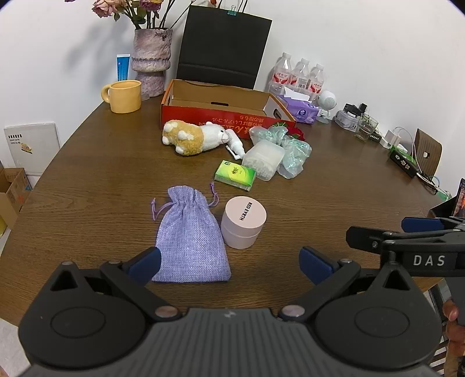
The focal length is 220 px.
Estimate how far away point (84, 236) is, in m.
0.251
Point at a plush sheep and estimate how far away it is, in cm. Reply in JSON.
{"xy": [192, 136], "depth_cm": 39.4}
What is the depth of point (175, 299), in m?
0.227
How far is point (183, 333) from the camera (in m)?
0.049
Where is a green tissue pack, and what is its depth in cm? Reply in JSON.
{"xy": [235, 175], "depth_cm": 38.2}
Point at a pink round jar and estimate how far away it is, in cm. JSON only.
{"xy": [243, 222], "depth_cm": 26.8}
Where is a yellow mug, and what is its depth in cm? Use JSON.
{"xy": [123, 96], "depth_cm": 49.2}
